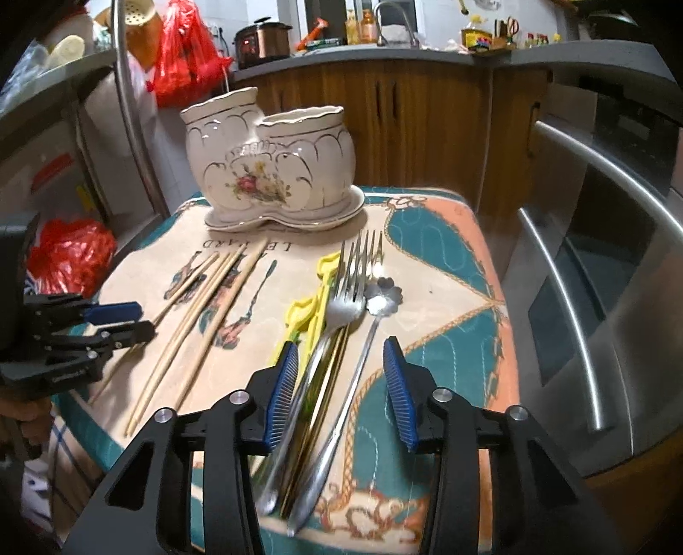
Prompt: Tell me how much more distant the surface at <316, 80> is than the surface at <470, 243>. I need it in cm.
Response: approximately 58.9 centimeters

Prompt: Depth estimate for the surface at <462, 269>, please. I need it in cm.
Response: approximately 20.4 centimeters

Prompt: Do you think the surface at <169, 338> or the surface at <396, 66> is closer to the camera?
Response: the surface at <169, 338>

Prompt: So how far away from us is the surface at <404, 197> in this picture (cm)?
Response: approximately 30.1 centimeters

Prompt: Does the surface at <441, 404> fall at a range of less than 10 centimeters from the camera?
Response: yep

